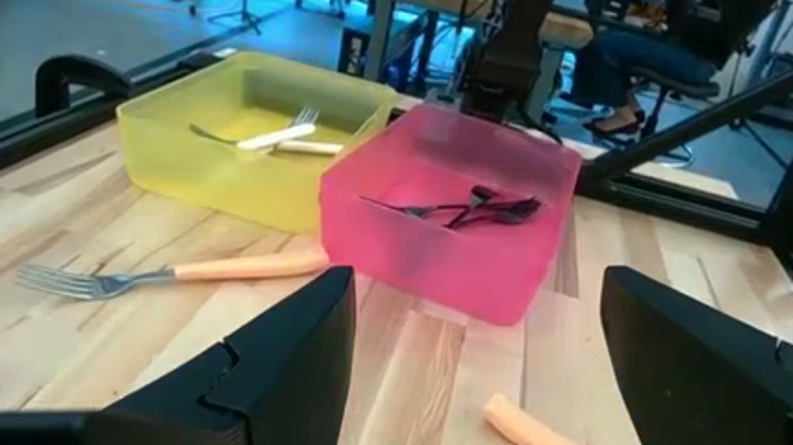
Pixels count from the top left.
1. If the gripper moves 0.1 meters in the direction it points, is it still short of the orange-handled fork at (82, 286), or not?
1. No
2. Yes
2.
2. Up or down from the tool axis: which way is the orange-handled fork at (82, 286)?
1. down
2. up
1.
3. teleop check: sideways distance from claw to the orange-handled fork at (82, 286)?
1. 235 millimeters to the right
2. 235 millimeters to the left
2.
